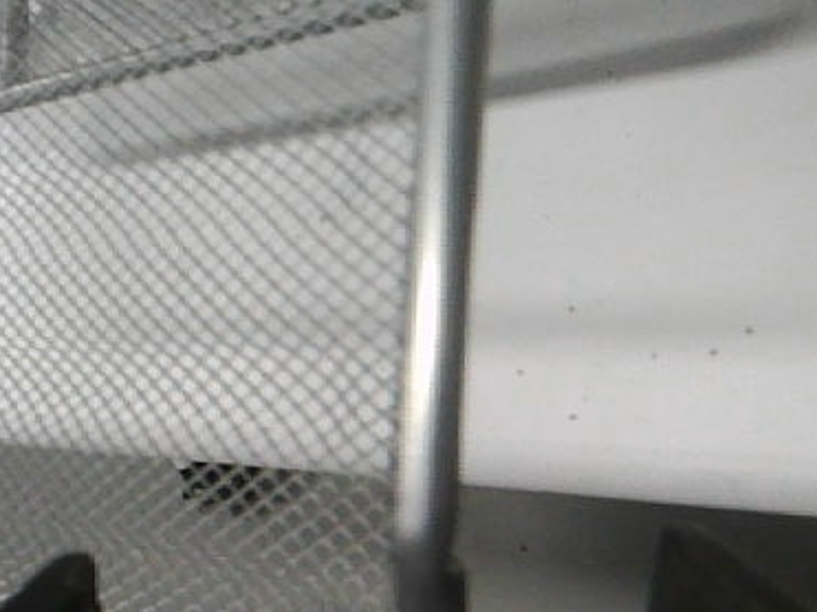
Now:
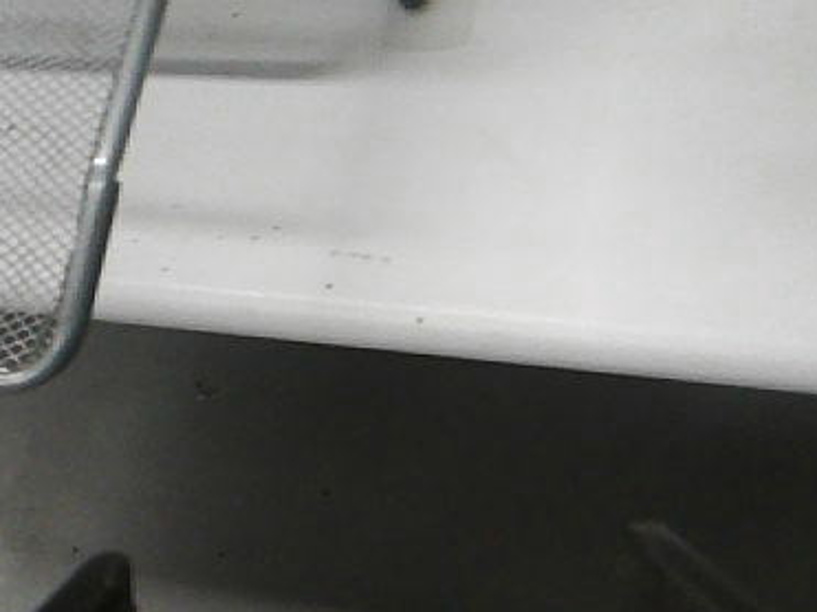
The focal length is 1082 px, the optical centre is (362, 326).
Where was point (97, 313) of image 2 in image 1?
[487, 483]
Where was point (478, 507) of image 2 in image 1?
out of view
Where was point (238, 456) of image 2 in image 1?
hidden
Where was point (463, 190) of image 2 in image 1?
out of view
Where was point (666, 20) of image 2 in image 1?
out of view
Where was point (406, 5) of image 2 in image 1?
out of view
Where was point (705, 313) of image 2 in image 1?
out of view
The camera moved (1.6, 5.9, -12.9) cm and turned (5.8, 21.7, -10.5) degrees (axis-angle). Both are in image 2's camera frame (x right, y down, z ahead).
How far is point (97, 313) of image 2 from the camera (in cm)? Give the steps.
Same point in image 1: (487, 483)
Lens distortion: small
Without the rotation = (487, 483) rotated by (-5.8, -21.7, 10.5) degrees = (26, 587)
Shift in y = 587 - 313 = 274 px
Pixels from centre = 587 - 326 = 261 px
Depth = (focal length × move down - pixels from centre × move ahead) / shift = (1082 × 5.9 - 261 × (-12.9)) / 274 = (6383.8 - (-3366.9)) / 274 = 9750.7 / 274 = 35.6 cm
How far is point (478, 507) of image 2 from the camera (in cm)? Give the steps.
Same point in image 1: out of view, so can't triangulate
Depth by eye ≈ 103.9 cm
